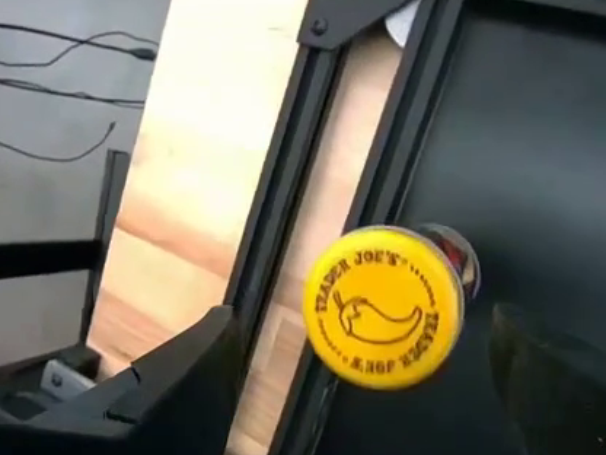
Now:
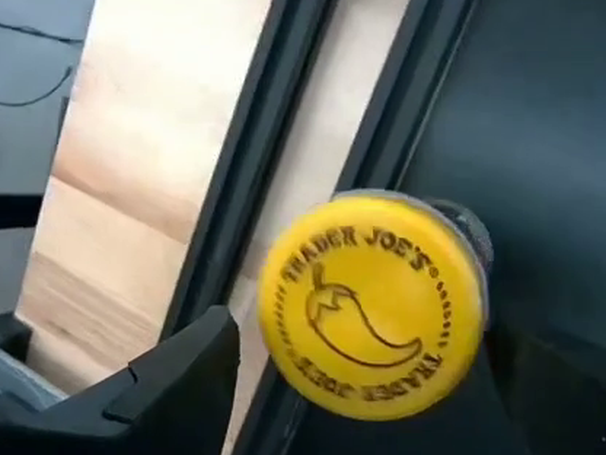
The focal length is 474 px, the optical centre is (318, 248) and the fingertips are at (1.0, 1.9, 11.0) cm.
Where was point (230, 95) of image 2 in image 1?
[259, 155]
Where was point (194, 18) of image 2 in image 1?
[228, 96]
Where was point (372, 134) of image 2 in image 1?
[372, 180]
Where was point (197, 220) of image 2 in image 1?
[235, 259]
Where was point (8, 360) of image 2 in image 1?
[82, 380]
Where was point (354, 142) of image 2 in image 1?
[358, 187]
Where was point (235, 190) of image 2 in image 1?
[264, 233]
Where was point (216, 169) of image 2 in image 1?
[249, 216]
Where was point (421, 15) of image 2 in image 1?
[405, 83]
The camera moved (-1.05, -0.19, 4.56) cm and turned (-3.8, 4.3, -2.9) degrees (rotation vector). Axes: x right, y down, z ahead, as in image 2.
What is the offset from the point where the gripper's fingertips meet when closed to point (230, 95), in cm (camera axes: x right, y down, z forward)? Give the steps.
Same point in image 1: (259, 155)
Lens distortion: small
With the camera's turn undone = (259, 155) rotated by (3.8, -4.3, 2.9) degrees = (227, 117)
Disparity in y = 117 - 95 = 22 px
Pixels from centre = 117 - 248 = -131 px
Depth = (focal length * move down - pixels from centre * move ahead) / disparity = (474 * (-0.19) - (-131) * 4.56) / 22 = (-90.06 - (-597.36)) / 22 = 507.3 / 22 = 23.1 cm
Right of the camera = (x - centre x) * depth / focal length = (230 - 318) * 23.1 / 474 = -4.3 cm
Down from the camera = (y - centre y) * depth / focal length = (95 - 248) * 23.1 / 474 = -7.5 cm
From the fingertips = (right, down, depth) - fingertips = (-4.3, -7.5, 23.1) - (1.0, 1.9, 11.0) = (-5.3, -9.4, 12.1) cm
Would closing now pinch that exact spot? no
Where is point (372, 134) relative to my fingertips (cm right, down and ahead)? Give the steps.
Same point in image 1: (372, 180)
Lens distortion: small
With the camera's turn undone = (372, 180) rotated by (3.8, -4.3, 2.9) degrees = (341, 150)
Disparity in x = 341 - 372 = -31 px
Pixels from centre = 341 - 318 = 23 px
Depth = (focal length * move right - pixels from centre * move ahead) / disparity = (474 * (-1.05) - 23 * 4.56) / (-31) = (-497.7 - 104.88) / (-31) = -602.58 / (-31) = 19.4 cm
Right of the camera = (x - centre x) * depth / focal length = (372 - 318) * 19.4 / 474 = 2.2 cm
Down from the camera = (y - centre y) * depth / focal length = (134 - 248) * 19.4 / 474 = -4.7 cm
From the fingertips = (right, down, depth) - fingertips = (2.2, -4.7, 19.4) - (1.0, 1.9, 11.0) = (1.2, -6.6, 8.4) cm
Would closing now pinch that exact spot? no
